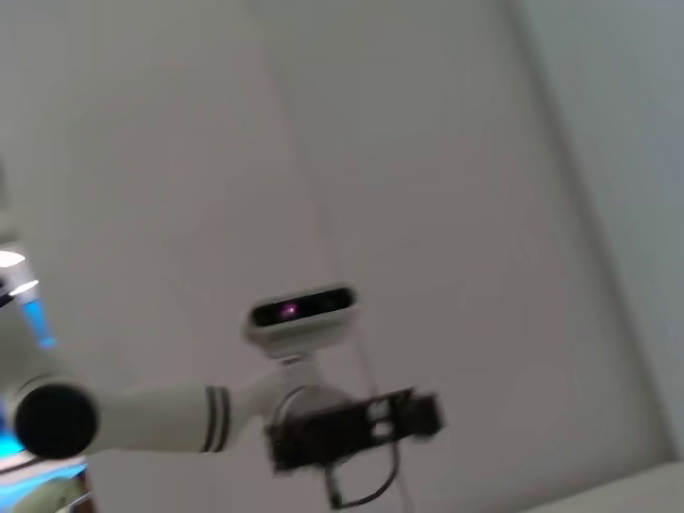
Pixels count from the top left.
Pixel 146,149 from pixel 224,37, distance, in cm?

19.0 cm.

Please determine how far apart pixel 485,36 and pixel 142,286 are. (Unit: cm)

58.8 cm.

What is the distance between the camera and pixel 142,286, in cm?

83.8 cm.

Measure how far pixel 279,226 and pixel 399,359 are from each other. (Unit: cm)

23.9 cm.

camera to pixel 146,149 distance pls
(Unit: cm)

86.6 cm.

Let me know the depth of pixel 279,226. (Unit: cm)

86.7 cm.

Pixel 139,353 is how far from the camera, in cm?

82.6 cm.

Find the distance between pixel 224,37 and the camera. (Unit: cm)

90.0 cm.

